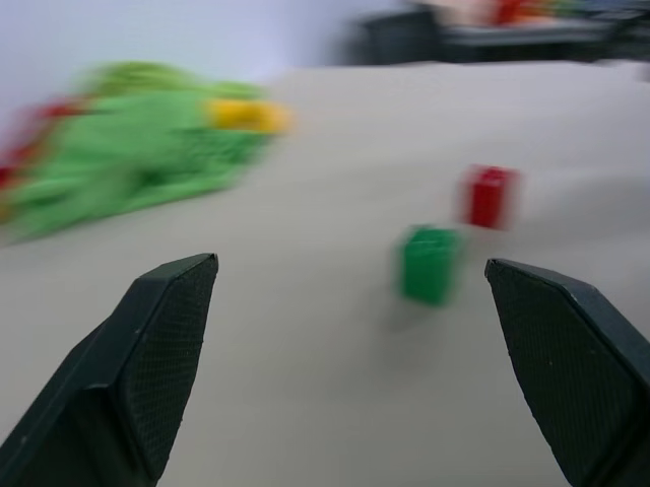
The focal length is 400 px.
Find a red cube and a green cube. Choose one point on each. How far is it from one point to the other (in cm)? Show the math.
Red cube: pixel (491, 183), depth ≈ 30.4 cm
Green cube: pixel (430, 251), depth ≈ 23.7 cm
Gap in the image plane ≈ 8.2 cm
Depth gap = 30.4 − 23.7 = 6.7 cm
Total distance = √(gap in the image plane² + depth gap²) = √(8.2² + 6.7²) = 10.6 cm
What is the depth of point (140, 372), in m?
0.062
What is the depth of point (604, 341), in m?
0.063
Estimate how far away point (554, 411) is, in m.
0.073
